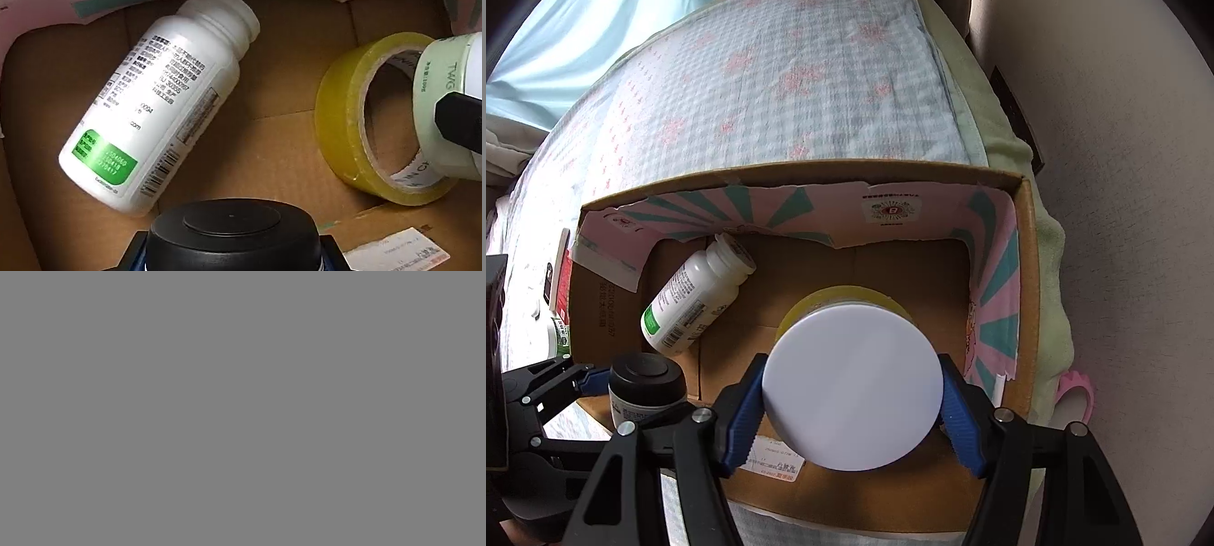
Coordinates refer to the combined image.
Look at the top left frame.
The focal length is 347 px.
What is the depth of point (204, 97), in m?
0.142
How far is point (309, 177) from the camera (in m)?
0.199
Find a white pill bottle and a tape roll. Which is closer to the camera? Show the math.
White pill bottle: pixel (157, 114), depth ≈ 13.3 cm
Tape roll: pixel (353, 124), depth ≈ 15.9 cm
Comparison: 13.3 < 15.9
Closer: white pill bottle
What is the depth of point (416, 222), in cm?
16.7
